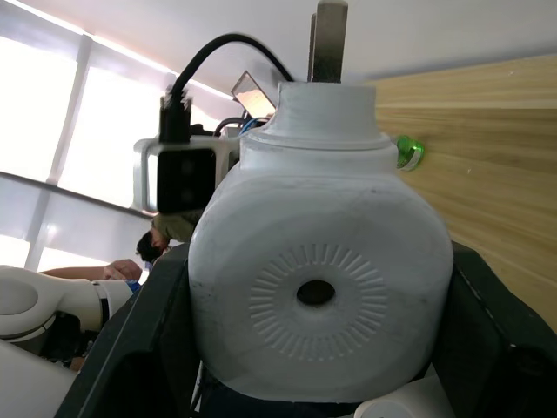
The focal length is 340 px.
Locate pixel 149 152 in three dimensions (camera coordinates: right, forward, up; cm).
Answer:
(-7.2, 19.0, 3.2)

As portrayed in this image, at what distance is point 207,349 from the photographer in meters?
0.077

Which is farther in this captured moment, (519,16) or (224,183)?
(519,16)

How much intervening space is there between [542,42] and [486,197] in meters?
0.150

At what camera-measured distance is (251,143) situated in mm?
75

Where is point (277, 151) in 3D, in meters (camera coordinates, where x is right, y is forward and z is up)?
(0.000, 0.072, 0.012)

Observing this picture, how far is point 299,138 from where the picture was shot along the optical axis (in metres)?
0.072

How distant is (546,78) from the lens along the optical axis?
30.5cm

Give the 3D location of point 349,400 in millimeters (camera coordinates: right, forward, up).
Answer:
(17, 82, -46)

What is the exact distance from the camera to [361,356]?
0.078 meters

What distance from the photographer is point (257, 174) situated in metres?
0.072

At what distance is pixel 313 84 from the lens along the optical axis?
7.0cm

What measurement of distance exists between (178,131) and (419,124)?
0.361 m

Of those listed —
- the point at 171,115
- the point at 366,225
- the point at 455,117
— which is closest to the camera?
the point at 366,225

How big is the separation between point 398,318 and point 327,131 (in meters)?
0.043

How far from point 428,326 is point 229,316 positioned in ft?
0.144

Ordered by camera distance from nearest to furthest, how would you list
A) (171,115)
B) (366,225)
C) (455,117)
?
(366,225)
(171,115)
(455,117)

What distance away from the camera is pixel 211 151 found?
0.206 metres

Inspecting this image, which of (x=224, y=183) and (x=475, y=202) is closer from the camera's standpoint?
(x=224, y=183)

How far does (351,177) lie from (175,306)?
44 mm

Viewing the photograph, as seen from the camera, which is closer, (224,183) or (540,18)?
(224,183)

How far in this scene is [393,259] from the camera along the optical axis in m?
0.070

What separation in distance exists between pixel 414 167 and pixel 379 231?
0.402 m
